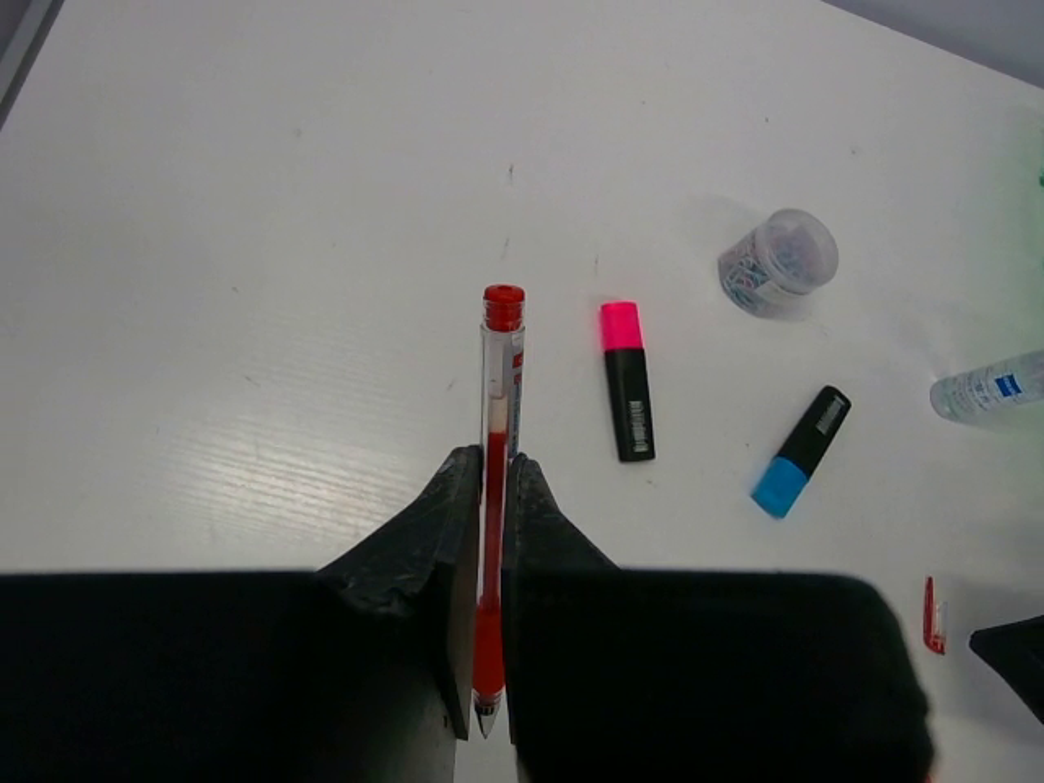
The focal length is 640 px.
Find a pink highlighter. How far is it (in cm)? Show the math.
Pixel: (617, 317)
Opposite edges: (617, 303), (638, 460)
Size in the image = √((638 - 617)² + (460 - 303)²) = 158 px
True size ≈ 10.3 cm
Depth = focal length × true size / size in the image = 640 × 10.3 / 158 = 41.7 cm
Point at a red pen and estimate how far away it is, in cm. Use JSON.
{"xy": [506, 300], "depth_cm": 12.1}
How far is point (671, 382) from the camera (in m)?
0.433
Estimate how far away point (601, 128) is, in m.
0.468
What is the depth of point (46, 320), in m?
0.350
